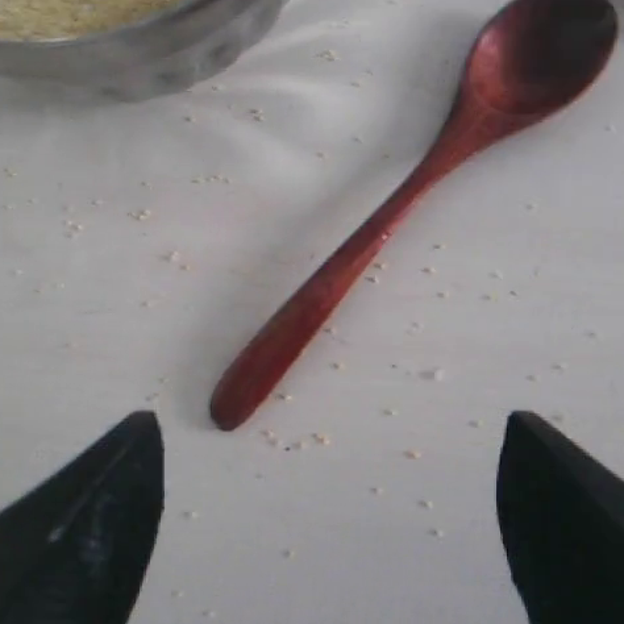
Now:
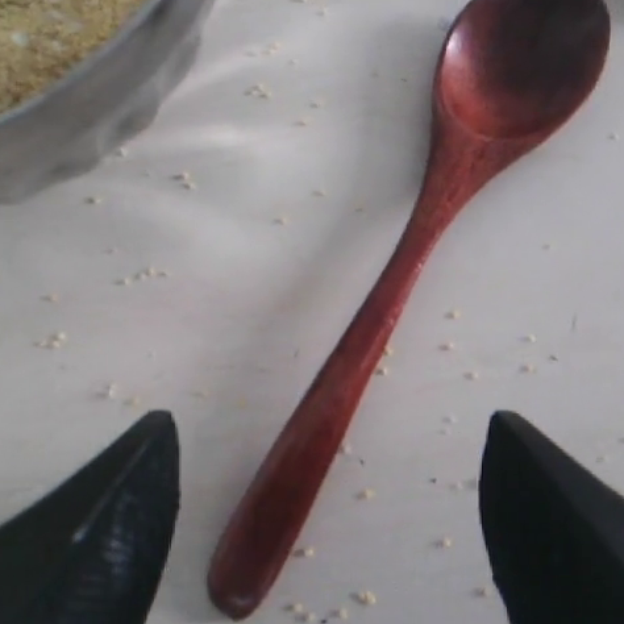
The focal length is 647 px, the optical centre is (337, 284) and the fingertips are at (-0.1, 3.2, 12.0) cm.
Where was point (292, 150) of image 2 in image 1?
[345, 104]
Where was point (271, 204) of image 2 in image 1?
[319, 142]
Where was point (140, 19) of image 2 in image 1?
out of view
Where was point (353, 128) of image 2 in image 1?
[396, 93]
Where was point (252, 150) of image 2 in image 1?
[314, 100]
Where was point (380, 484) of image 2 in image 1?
[352, 361]
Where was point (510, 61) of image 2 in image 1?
[528, 53]
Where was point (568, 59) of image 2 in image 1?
[575, 57]
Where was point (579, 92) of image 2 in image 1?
[580, 84]
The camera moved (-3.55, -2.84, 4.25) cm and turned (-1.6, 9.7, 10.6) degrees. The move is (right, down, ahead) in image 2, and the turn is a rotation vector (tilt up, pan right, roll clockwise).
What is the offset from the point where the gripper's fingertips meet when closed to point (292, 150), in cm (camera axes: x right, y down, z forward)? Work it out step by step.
Match in image 1: (345, 104)
Lens distortion: small
Without the rotation = (345, 104) rotated by (1.6, -9.7, -10.6) degrees = (199, 93)
Disparity in x = 199 - 292 = -93 px
Pixels from centre = 199 - 337 = -138 px
Depth = (focal length · move right - pixels from centre · move ahead) / disparity = (647 · (-3.55) - (-138) · 4.25) / (-93) = (-2296.85 - (-586.5)) / (-93) = -1710.35 / (-93) = 18.4 cm
Right of the camera = (x - centre x) · depth / focal length = (292 - 337) · 18.4 / 647 = -1.3 cm
Down from the camera = (y - centre y) · depth / focal length = (150 - 284) · 18.4 / 647 = -3.8 cm
From the fingertips = (right, down, depth) - fingertips = (-1.3, -3.8, 18.4) - (-0.1, 3.2, 12.0) = (-1.2, -7.0, 6.4) cm
If I closed now, would that point be between the fingertips? no
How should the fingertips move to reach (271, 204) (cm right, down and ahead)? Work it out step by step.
Match in image 1: (319, 142)
Lens distortion: small
Without the rotation = (319, 142) rotated by (1.6, -9.7, -10.6) degrees = (179, 136)
Disparity in x = 179 - 271 = -92 px
Pixels from centre = 179 - 337 = -158 px
Depth = (focal length · move right - pixels from centre · move ahead) / disparity = (647 · (-3.55) - (-158) · 4.25) / (-92) = (-2296.85 - (-671.5)) / (-92) = -1625.35 / (-92) = 17.7 cm
Right of the camera = (x - centre x) · depth / focal length = (271 - 337) · 17.7 / 647 = -1.8 cm
Down from the camera = (y - centre y) · depth / focal length = (204 - 284) · 17.7 / 647 = -2.2 cm
From the fingertips = (right, down, depth) - fingertips = (-1.8, -2.2, 17.7) - (-0.1, 3.2, 12.0) = (-1.7, -5.4, 5.7) cm
If I closed now, would that point be between the fingertips? no
